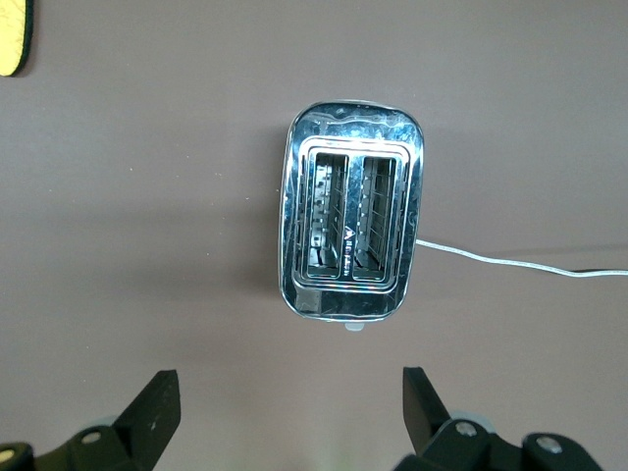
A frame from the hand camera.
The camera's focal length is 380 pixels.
Q: How far is the surface at (87, 349) from where the picture was taken (millimeters)? Digits only.
A: 623
Q: How far is the surface at (128, 106) from where the picture was taken (millimeters)? Digits only.
A: 559
Q: How far is the surface at (235, 136) from where the picture was taken (millimeters)? Digits only.
A: 574
Q: How far is the surface at (152, 197) from where the picture was taken (millimeters)? Digits only.
A: 582
Q: How far is the surface at (499, 274) from where the picture was taken (millimeters)? Digits only.
A: 628
Q: How far is the surface at (549, 26) from where the picture was taken (millimeters)? Digits only.
A: 562
